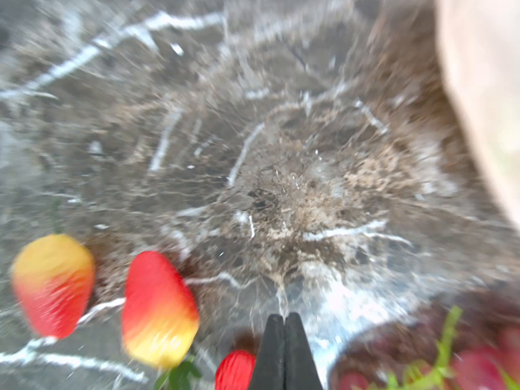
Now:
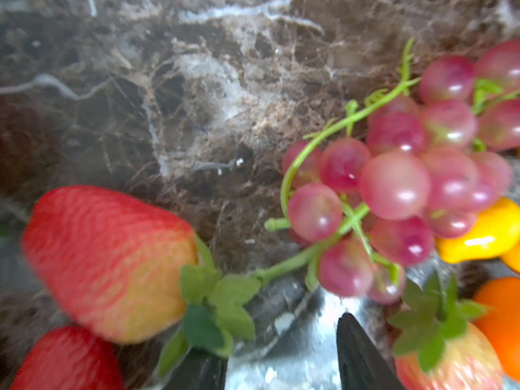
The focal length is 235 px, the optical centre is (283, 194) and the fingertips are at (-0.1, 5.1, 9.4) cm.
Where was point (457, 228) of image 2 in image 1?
out of view
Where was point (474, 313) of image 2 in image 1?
out of view
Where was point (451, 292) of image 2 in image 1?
out of view
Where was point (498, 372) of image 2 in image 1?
out of view
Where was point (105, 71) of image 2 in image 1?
[256, 271]
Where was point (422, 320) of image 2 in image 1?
out of view
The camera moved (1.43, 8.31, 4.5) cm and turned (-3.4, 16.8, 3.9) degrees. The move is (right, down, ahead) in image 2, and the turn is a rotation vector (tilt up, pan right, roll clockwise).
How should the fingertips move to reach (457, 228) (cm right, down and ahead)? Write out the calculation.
Match in image 1: out of view, so can't triangulate
Depth ≈ 9.1 cm
Right of the camera = (x − centre x) × depth / focal length = (457 − 283) × 9.1 / 235 = 6.7 cm
Down from the camera = (y − centre y) × depth / focal length = (228 − 194) × 9.1 / 235 = 1.3 cm
From the fingertips = (right, down, depth) − fingertips = (6.7, 1.3, 9.1) − (-0.1, 5.1, 9.4) = (6.8, -3.8, -0.3) cm
Between the fingers? no
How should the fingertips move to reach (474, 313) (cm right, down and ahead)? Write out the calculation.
Match in image 1: out of view, so can't triangulate
Depth ≈ 9.0 cm
Right of the camera ≈ 7.3 cm
Down from the camera ≈ 4.3 cm
From the fingertips = (right, down, depth) − fingertips = (7.3, 4.3, 9.0) − (-0.1, 5.1, 9.4) = (7.4, -0.8, -0.4) cm
Between the fingers? no
